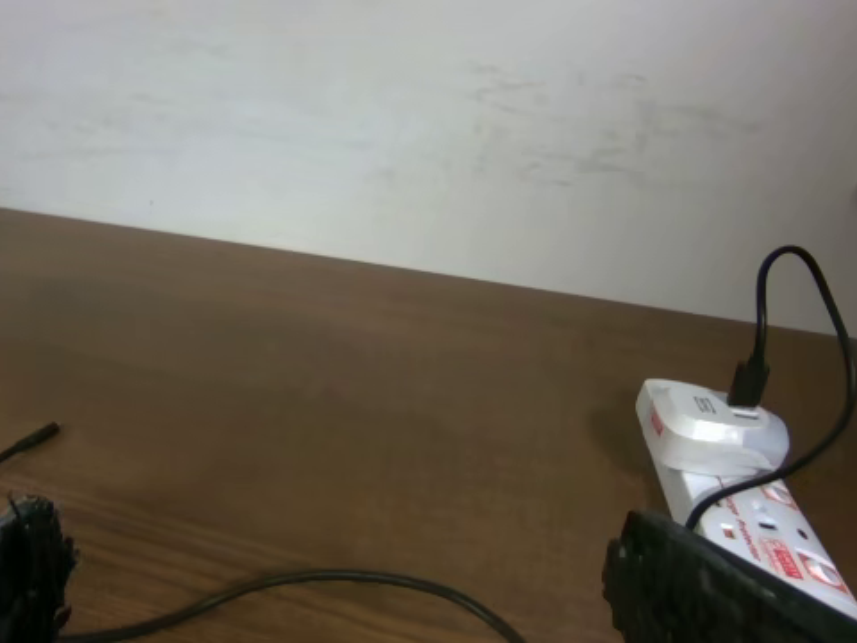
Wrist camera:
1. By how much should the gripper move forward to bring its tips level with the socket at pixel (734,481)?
19.1 cm
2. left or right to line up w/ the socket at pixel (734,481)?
right
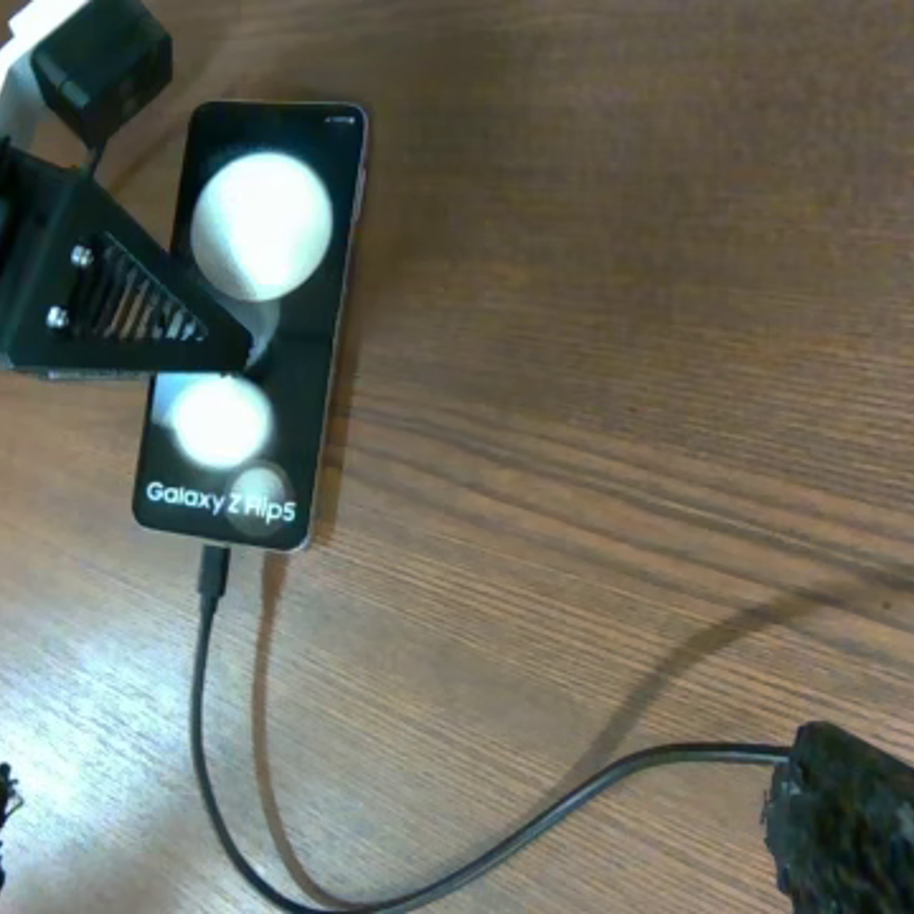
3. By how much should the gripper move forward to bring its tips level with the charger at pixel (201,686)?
18.6 cm
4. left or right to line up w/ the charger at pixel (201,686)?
left
